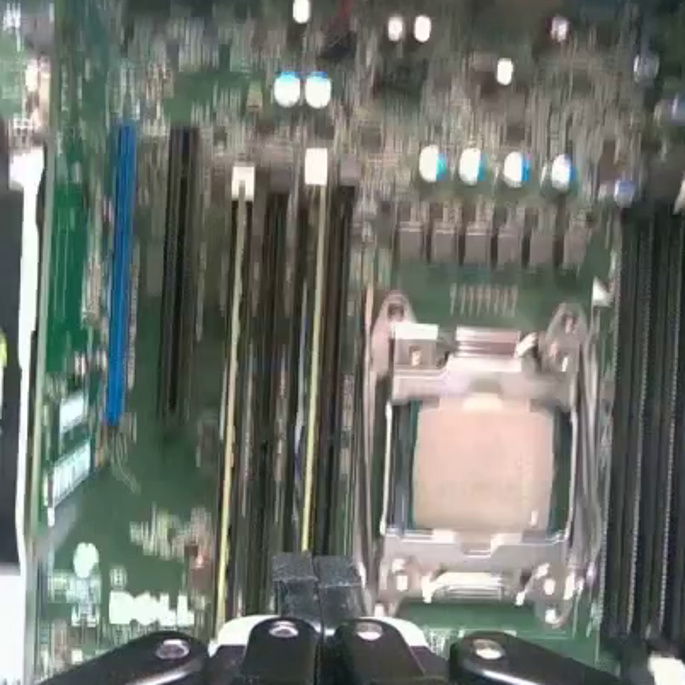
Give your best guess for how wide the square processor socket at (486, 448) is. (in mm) About 45 millimetres across.
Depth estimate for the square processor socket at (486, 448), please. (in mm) Roughly 209 millimetres from the viewpoint.
